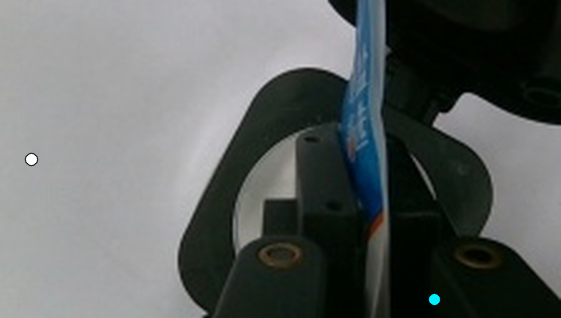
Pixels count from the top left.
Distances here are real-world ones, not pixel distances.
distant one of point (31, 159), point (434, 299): Point (31, 159)
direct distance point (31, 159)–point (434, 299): 19.3cm
